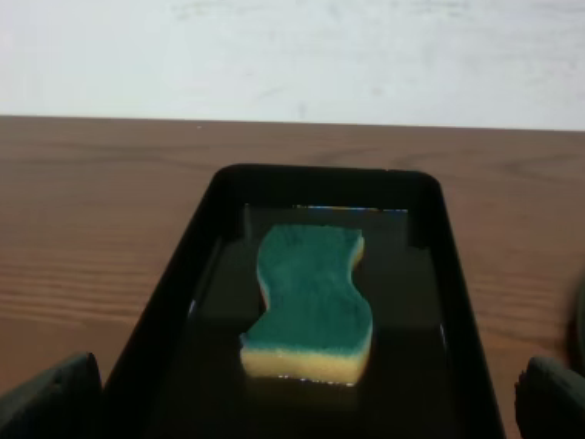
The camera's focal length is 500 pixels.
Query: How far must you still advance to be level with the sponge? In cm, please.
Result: 14.3
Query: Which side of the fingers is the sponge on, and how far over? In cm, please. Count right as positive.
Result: -0.3
